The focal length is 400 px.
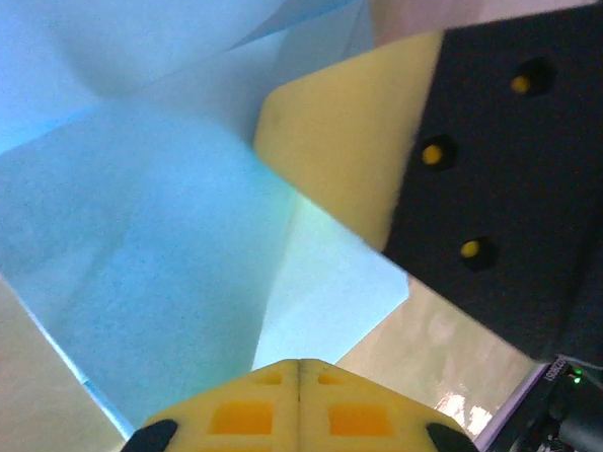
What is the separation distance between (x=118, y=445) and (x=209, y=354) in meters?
0.027

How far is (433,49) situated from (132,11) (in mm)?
51

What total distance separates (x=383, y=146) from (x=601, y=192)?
34 mm

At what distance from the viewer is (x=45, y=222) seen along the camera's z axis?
0.220ft

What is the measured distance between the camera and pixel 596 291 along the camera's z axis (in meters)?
0.066

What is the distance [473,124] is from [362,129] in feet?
0.057

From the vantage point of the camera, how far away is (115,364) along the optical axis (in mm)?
81

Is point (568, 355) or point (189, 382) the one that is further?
point (189, 382)

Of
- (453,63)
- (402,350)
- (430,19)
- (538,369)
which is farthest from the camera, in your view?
(538,369)

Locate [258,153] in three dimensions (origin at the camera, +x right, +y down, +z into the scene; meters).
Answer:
(-0.009, -0.016, 0.088)

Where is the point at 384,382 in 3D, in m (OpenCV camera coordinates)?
(0.033, 0.062, 0.156)

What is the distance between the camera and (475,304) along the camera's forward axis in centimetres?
6.5

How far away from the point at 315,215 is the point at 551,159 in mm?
59

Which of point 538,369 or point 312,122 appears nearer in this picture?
point 312,122

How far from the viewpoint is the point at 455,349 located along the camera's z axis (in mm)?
194

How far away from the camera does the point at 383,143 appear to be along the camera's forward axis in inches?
2.54

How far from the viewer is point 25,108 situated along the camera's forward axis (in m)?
0.062

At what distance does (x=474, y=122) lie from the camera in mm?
62

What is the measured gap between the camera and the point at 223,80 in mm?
83

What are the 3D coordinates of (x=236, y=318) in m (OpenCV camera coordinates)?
(-0.016, 0.023, 0.100)

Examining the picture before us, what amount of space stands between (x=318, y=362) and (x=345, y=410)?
1.8 centimetres

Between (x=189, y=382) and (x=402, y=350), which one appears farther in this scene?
(x=402, y=350)

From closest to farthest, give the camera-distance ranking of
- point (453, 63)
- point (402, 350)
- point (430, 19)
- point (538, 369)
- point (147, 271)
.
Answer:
1. point (453, 63)
2. point (147, 271)
3. point (430, 19)
4. point (402, 350)
5. point (538, 369)
